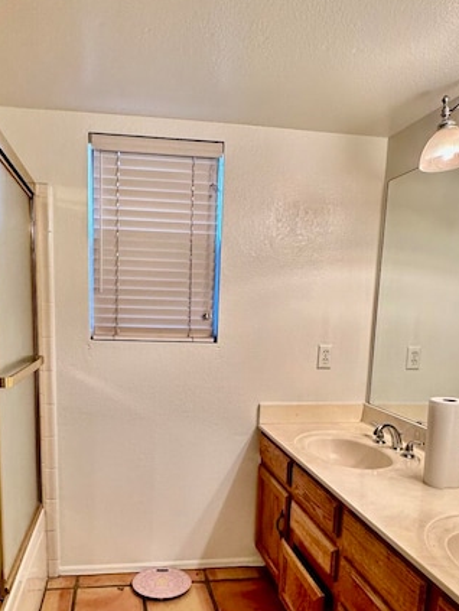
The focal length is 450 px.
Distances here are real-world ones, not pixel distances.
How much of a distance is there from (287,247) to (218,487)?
1.24m

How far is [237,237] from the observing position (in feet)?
7.30

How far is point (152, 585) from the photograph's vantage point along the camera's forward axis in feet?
6.35

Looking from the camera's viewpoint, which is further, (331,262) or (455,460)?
(331,262)

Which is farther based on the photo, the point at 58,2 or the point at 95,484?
the point at 95,484

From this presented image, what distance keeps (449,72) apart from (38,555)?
2.46 meters

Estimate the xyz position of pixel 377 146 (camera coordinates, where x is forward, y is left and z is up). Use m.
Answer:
(2.40, -0.68, 0.70)

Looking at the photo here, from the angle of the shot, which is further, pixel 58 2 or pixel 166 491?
pixel 166 491

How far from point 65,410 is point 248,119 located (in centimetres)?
157

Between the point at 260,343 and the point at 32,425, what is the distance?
45.0 inches

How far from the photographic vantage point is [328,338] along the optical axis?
7.63ft

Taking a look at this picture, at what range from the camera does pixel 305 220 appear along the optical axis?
7.59 feet

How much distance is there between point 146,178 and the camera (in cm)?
218

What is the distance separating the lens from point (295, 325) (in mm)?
2285

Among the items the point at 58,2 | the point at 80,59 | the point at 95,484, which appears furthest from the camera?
the point at 95,484

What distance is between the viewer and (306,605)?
1.51 meters

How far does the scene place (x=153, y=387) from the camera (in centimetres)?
212

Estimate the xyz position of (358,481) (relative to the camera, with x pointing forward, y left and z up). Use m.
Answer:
(1.48, -0.43, -0.62)

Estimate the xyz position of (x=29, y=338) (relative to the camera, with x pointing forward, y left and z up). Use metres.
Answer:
(1.88, 0.87, -0.17)

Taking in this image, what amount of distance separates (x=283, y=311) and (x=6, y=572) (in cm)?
162

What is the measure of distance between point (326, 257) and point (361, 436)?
880 mm

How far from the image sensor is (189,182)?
2.22 meters

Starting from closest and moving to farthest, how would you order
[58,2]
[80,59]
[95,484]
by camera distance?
[58,2], [80,59], [95,484]
